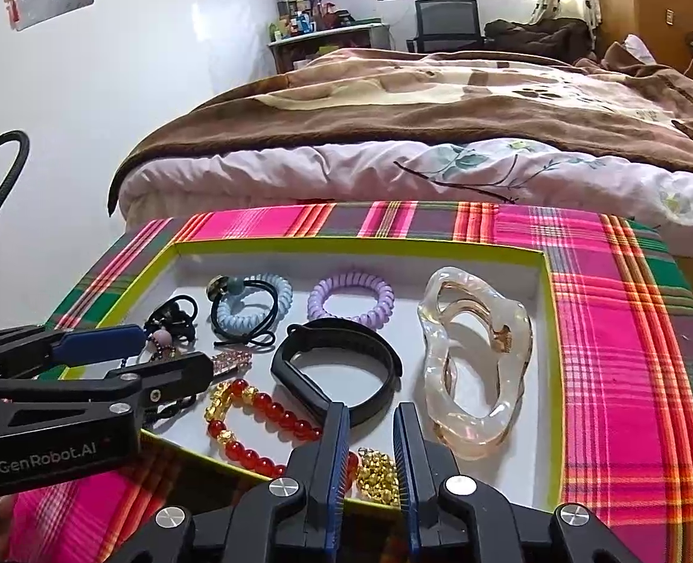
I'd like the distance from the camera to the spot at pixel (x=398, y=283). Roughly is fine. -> 23 cm
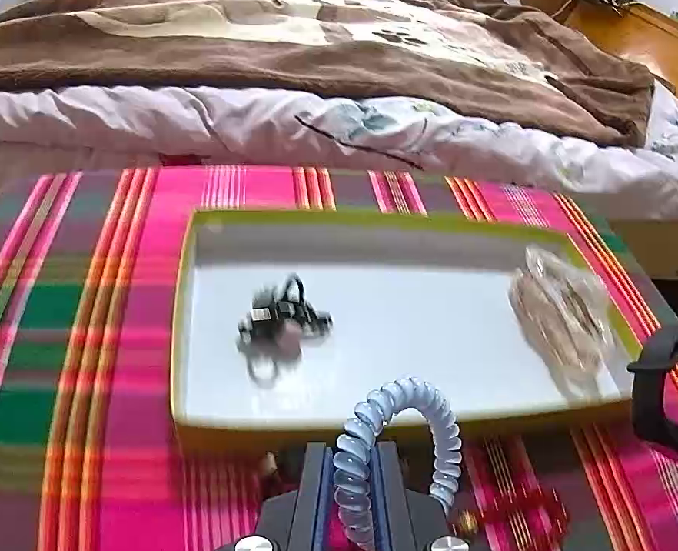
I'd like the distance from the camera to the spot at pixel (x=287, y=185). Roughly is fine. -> 38 cm
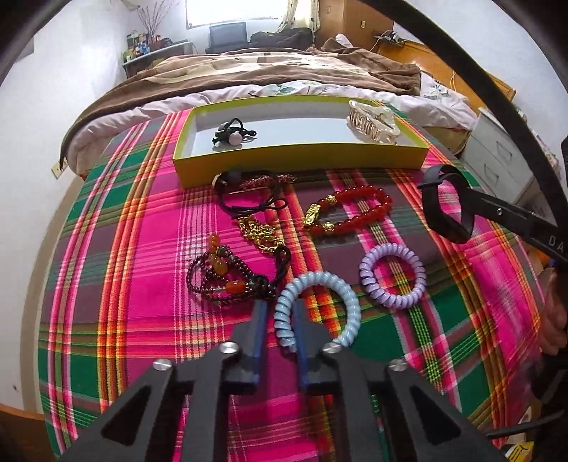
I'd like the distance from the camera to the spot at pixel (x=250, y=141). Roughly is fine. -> 23 cm
